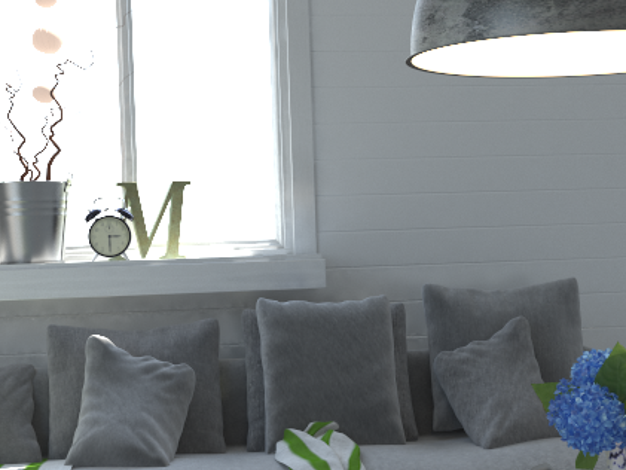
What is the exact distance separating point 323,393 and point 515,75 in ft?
7.72

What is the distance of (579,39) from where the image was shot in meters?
2.58

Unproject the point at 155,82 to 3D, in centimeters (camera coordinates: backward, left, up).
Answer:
(-543, 64, 62)

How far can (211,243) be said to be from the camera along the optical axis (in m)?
5.44

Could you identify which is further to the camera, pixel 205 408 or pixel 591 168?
pixel 591 168

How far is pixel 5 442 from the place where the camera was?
4746mm

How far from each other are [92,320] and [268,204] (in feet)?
2.77

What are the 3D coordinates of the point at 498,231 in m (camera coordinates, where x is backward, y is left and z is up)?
(-5.51, -0.78, 0.02)

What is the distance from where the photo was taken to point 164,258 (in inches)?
207

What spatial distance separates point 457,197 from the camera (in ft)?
18.0

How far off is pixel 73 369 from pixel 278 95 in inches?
55.9

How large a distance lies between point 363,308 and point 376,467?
2.49 feet

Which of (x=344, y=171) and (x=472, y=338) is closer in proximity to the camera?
(x=472, y=338)

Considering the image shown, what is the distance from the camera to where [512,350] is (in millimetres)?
4866

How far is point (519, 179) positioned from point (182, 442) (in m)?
1.82

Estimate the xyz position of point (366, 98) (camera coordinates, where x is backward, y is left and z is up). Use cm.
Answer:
(-545, -22, 56)

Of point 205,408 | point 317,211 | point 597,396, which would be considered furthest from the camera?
point 317,211

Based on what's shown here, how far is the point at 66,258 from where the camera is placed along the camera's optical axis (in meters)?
5.33

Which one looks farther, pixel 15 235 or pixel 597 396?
pixel 15 235

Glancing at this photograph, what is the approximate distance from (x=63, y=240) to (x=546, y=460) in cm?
205

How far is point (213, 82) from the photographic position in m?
5.45

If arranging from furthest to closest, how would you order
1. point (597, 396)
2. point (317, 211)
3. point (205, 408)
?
point (317, 211)
point (205, 408)
point (597, 396)

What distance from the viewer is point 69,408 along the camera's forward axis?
4793 mm
